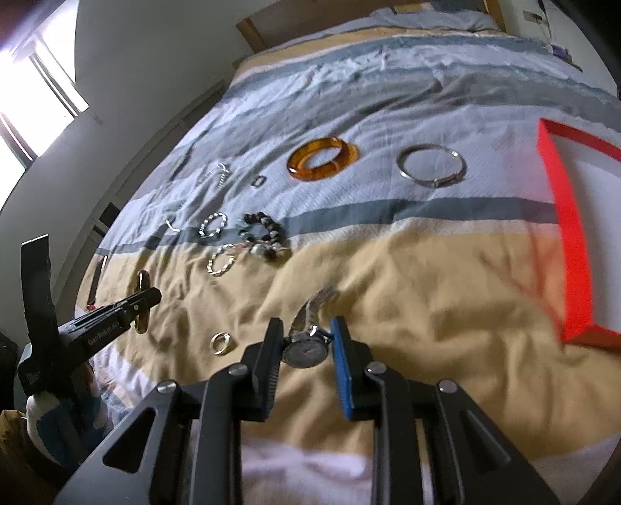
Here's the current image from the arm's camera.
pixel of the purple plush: purple plush not visible
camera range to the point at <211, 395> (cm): 6.1
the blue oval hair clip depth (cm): not in this picture
